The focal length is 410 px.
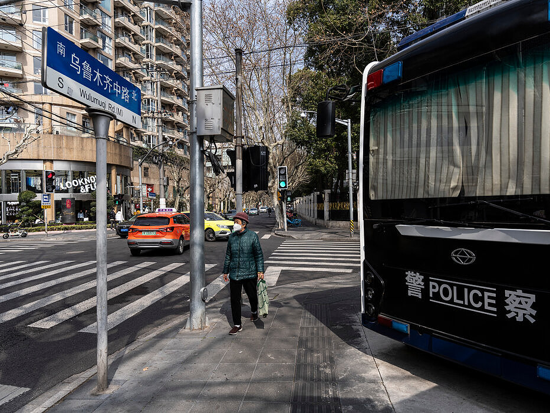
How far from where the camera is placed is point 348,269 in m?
11.6

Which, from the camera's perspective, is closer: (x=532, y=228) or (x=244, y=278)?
(x=532, y=228)

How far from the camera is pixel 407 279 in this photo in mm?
3838

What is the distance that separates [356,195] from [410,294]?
23.7m

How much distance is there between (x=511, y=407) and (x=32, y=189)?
41.4 meters

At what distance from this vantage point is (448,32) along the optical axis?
3.59 metres

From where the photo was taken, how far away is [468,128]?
131 inches

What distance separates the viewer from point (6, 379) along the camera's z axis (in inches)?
174

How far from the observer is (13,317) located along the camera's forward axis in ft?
22.3

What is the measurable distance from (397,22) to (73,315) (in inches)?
599

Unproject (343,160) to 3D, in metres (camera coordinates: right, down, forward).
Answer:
(4.74, -3.18, 27.95)

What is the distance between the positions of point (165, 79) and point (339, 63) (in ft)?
137

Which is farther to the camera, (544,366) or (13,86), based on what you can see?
(13,86)

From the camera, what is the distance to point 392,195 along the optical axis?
3.98 m

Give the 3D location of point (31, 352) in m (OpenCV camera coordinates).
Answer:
(-3.15, 1.89, 5.24)

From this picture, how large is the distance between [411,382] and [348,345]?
1242 mm

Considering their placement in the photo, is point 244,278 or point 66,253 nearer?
point 244,278

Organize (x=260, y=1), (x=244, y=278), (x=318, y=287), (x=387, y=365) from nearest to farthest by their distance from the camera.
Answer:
(x=387, y=365)
(x=244, y=278)
(x=318, y=287)
(x=260, y=1)

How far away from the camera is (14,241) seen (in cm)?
2312

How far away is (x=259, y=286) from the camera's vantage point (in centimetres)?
613

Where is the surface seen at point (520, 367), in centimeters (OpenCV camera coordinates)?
(176, 116, 293)

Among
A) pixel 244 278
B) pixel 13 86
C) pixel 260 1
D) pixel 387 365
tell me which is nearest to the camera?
pixel 387 365

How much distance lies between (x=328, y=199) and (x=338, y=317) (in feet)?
83.1
